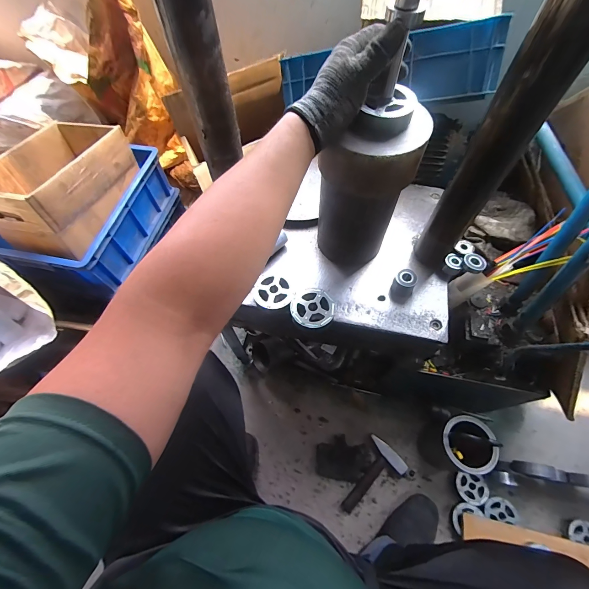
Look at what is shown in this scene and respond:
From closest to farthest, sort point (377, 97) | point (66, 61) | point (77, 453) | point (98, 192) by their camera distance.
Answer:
1. point (77, 453)
2. point (377, 97)
3. point (98, 192)
4. point (66, 61)

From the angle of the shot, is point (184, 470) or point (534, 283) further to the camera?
point (534, 283)

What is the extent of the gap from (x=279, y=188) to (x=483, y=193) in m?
0.328

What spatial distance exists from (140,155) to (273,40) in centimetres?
49.7

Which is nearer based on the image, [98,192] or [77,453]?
[77,453]

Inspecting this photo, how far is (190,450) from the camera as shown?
1.361 feet

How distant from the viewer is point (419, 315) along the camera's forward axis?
537 mm

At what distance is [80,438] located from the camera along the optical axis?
7.16 inches

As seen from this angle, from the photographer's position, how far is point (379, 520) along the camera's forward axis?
76.4 cm

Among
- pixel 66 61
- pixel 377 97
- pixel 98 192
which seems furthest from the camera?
pixel 66 61

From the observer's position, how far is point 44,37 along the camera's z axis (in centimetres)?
85.1

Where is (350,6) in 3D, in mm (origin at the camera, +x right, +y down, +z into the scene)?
(144, -734, 754)

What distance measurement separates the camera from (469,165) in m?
0.415

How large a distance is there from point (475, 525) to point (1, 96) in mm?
1724

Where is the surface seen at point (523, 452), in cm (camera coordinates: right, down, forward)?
(63.6, 43.8, 82.3)

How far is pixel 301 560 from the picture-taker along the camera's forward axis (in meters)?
0.320

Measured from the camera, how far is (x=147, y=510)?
0.368 meters

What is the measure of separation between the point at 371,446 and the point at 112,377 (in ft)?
2.592

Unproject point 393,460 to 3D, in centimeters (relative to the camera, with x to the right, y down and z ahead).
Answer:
(26.1, 43.7, 77.9)

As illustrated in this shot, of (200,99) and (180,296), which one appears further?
(200,99)

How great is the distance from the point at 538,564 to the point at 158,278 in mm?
532

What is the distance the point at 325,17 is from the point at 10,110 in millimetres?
991

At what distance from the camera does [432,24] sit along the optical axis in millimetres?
558
